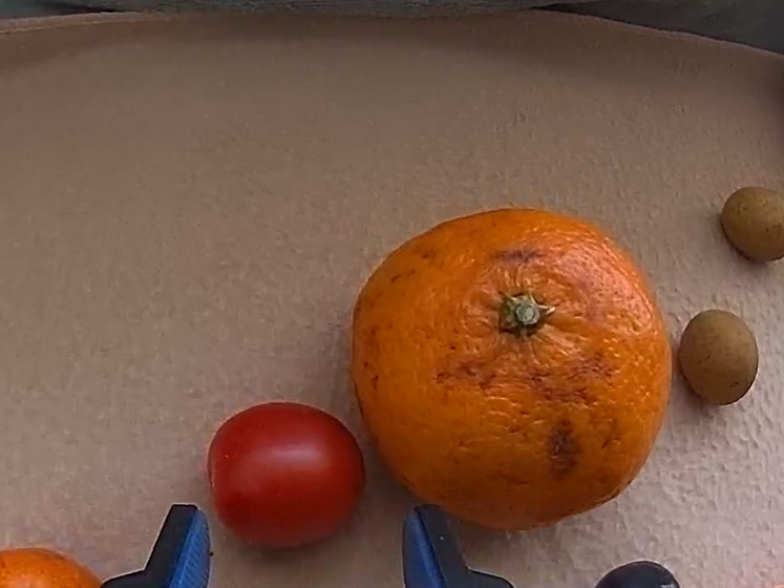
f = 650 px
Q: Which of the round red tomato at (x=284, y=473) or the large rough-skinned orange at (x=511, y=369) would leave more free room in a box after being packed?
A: the round red tomato
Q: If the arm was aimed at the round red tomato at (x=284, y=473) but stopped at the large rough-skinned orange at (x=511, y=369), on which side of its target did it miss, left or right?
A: right
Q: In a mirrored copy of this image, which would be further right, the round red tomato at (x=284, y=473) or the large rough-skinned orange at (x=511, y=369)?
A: the round red tomato
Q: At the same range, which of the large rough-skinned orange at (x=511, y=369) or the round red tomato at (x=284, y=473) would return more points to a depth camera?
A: the large rough-skinned orange
